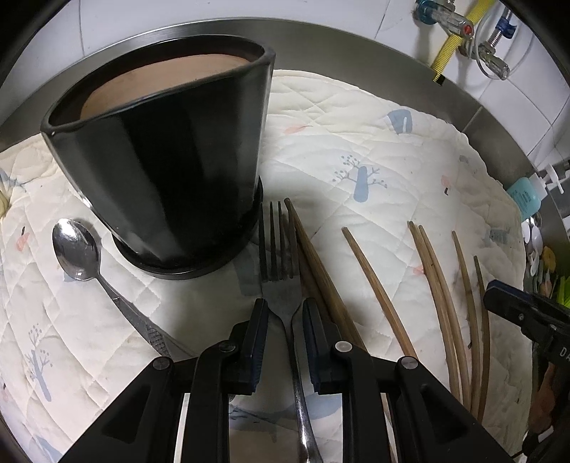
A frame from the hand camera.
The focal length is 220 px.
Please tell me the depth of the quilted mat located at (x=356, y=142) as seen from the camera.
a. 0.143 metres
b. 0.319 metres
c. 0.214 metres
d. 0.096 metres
c
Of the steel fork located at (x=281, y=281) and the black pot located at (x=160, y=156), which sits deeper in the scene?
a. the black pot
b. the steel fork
b
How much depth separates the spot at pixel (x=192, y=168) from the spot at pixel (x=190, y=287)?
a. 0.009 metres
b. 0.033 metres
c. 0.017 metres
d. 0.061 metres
d
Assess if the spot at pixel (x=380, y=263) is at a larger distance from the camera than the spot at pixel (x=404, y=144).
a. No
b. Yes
a
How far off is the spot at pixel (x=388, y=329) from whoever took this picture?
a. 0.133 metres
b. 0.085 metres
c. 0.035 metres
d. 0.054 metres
a
